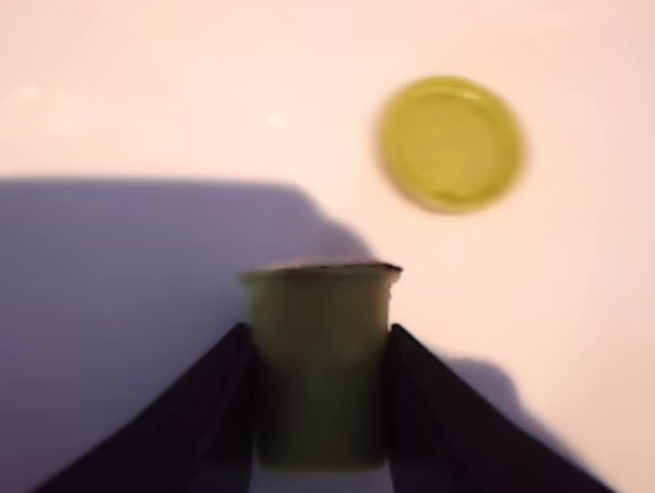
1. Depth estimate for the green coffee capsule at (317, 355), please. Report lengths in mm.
~117 millimeters
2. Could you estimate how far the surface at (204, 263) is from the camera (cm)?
~15.0 centimeters
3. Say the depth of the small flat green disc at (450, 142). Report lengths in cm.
~16.5 centimeters
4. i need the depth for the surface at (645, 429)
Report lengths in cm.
~15.0 centimeters
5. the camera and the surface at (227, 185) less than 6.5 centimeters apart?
no
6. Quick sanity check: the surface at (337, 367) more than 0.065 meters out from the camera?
yes
